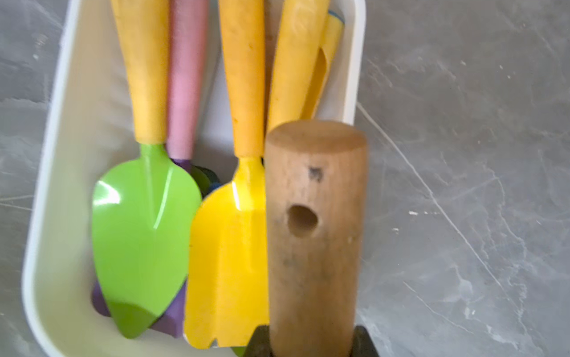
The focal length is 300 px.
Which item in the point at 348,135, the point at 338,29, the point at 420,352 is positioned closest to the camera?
the point at 348,135

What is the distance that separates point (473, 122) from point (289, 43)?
0.155m

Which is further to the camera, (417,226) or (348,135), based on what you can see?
(417,226)

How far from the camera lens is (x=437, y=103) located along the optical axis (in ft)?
0.729

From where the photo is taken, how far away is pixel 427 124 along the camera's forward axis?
0.222 meters

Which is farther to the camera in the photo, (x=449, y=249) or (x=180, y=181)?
(x=449, y=249)

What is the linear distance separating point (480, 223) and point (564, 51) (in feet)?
0.466

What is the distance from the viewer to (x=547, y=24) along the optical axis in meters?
0.220

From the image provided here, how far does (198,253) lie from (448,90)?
208mm

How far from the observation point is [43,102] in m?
0.242

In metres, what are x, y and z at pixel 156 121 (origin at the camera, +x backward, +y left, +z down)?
(-0.184, 0.077, -0.032)

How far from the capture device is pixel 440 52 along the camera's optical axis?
22.3cm

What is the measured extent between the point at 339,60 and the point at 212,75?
10.3 centimetres

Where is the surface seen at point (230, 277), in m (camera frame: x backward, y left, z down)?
(-0.182, 0.032, 0.054)

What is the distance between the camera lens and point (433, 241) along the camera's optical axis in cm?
21.9

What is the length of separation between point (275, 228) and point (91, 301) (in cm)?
18.9

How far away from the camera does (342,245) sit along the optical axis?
2.65 inches

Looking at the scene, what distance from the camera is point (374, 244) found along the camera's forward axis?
0.725 feet

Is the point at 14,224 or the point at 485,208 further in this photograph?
the point at 14,224

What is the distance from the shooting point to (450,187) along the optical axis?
220 mm

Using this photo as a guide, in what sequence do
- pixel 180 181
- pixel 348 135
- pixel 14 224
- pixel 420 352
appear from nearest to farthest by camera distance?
pixel 348 135, pixel 180 181, pixel 420 352, pixel 14 224

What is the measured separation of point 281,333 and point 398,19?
0.230 m

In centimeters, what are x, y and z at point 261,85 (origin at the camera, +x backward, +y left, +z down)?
(-17.4, 1.3, -5.1)
